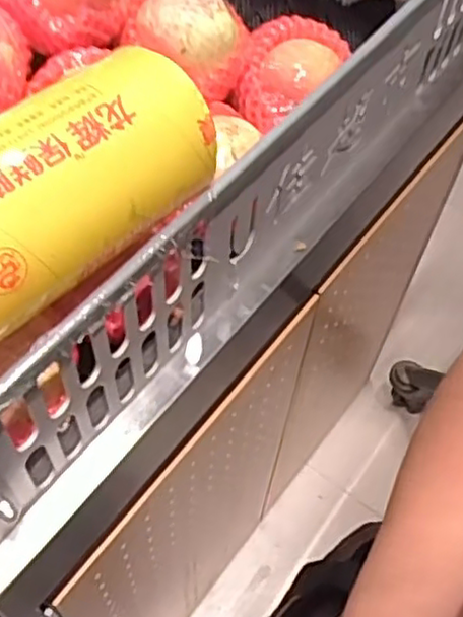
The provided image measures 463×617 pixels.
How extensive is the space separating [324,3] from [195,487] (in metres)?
0.899

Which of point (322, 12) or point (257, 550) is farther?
point (257, 550)

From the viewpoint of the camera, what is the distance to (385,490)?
1396 mm

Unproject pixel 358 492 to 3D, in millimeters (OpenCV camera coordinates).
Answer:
(250, 363, 1377)

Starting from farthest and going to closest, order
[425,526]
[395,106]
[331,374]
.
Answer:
[331,374] → [395,106] → [425,526]

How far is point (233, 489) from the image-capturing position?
4.330 feet

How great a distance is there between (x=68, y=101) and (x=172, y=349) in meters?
0.204

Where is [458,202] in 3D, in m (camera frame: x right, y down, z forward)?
(0.547, -0.255, 1.722)

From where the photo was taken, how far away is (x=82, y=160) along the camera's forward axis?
0.339m

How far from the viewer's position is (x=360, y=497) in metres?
1.371

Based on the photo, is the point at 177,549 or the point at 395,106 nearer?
the point at 395,106

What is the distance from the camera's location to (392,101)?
0.616 metres

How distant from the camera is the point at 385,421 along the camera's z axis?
1471 millimetres

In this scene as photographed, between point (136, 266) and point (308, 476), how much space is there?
3.588 ft

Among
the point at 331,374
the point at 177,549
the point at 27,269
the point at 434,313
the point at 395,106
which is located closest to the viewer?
the point at 27,269

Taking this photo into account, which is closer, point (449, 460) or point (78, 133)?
point (449, 460)

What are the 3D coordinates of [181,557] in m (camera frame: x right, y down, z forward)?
(-0.092, 0.455, 1.259)

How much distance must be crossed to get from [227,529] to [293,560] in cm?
13.5

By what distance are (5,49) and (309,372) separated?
992mm

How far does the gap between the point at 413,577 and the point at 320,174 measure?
374mm

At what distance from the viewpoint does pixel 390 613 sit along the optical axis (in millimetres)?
240

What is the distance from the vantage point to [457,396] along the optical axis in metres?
0.291

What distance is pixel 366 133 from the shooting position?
0.600 m
